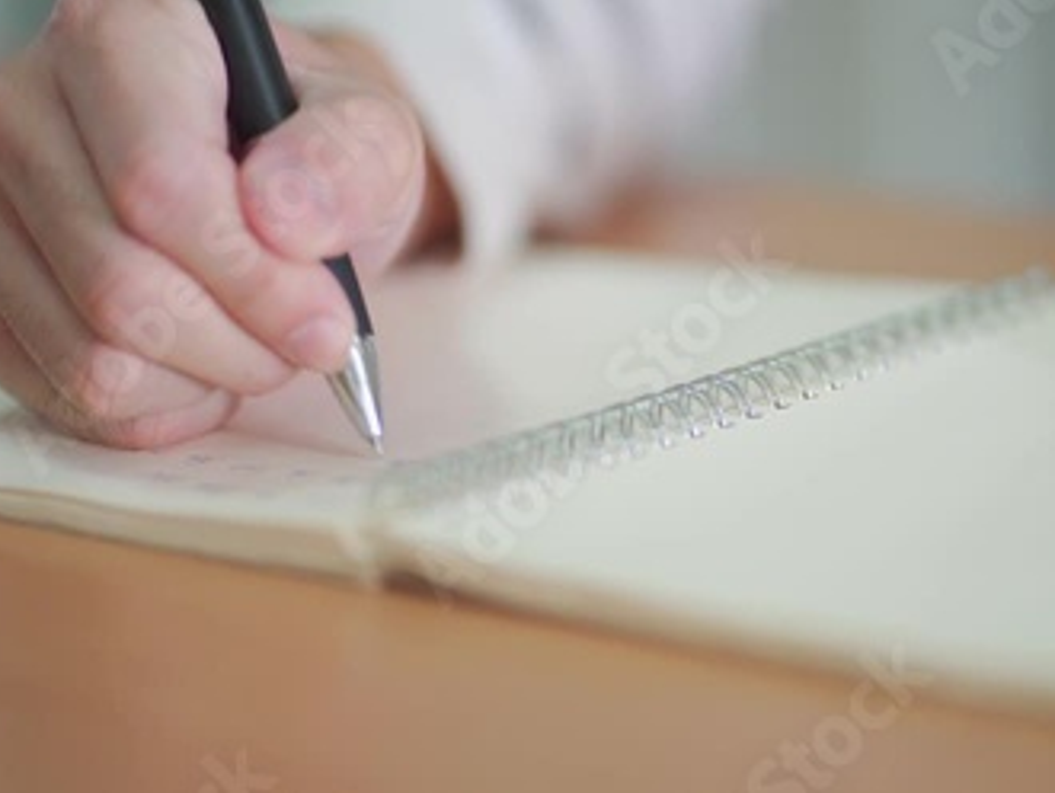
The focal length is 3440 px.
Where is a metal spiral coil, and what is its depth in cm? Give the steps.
Pixel: (720, 398)
Edge pixels: (388, 500), (1053, 289)
Apparent size = √((1053 − 388)² + (500 − 289)²) = 698 px
Actual size ≈ 14.5 cm
Distance = focal length × actual size / apparent size = 3440 × 14.5 / 698 = 71.5 cm
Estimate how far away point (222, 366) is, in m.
0.717
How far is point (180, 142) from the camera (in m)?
0.709
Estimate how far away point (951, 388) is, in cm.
73.9
